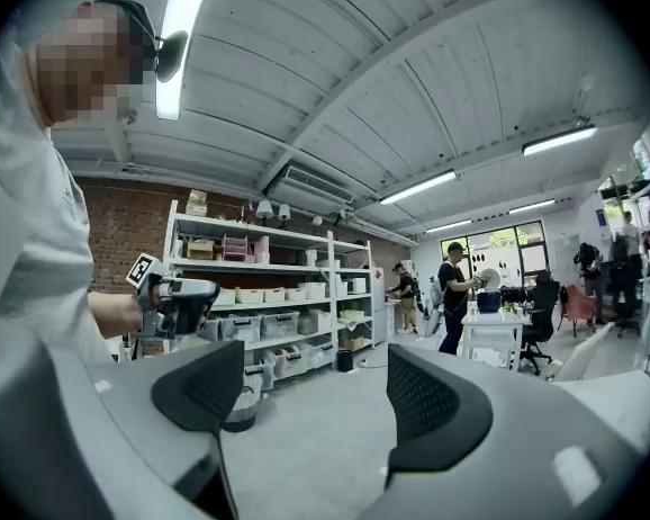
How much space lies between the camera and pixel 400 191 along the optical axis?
2.377m

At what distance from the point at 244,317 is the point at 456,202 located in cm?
468.0

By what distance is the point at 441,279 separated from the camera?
1.831 meters

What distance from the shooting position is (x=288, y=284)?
267.5 cm

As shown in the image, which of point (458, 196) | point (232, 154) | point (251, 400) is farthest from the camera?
point (458, 196)

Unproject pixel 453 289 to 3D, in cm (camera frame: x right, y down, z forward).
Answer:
(146.6, 33.3, 166.6)

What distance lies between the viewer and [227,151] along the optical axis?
1756 millimetres

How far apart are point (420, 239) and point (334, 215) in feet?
14.120

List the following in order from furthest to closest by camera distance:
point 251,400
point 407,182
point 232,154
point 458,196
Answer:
point 458,196 > point 407,182 > point 232,154 > point 251,400

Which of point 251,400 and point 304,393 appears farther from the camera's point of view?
point 304,393

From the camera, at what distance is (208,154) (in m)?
1.720

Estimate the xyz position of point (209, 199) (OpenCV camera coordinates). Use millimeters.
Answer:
(-1650, -879, 2042)

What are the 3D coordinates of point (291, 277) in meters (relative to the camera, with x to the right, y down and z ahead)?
(-0.548, 0.289, 2.738)

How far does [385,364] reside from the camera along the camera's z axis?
2209mm

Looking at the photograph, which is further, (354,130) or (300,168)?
(300,168)

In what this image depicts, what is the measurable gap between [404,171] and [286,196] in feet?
6.397

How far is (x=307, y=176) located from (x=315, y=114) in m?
0.885

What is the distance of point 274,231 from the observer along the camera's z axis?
6.289ft

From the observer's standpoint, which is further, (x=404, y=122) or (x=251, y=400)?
(x=404, y=122)

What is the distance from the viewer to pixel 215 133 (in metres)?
1.443

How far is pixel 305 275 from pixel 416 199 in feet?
9.417

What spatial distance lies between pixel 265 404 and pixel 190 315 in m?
1.747

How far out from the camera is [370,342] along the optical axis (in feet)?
9.269
